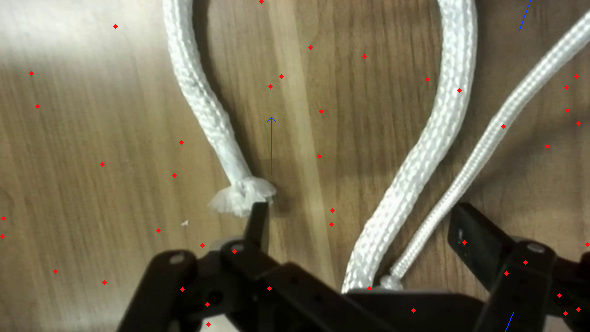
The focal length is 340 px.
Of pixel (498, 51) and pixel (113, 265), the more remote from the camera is pixel (113, 265).
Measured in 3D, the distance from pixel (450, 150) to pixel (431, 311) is 9 cm.
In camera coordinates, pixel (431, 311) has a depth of 9 cm.
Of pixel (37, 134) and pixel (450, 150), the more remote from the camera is pixel (37, 134).
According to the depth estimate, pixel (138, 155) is 18 cm from the camera.
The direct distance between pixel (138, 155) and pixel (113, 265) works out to 7 cm.
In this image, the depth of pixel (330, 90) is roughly 16 cm.
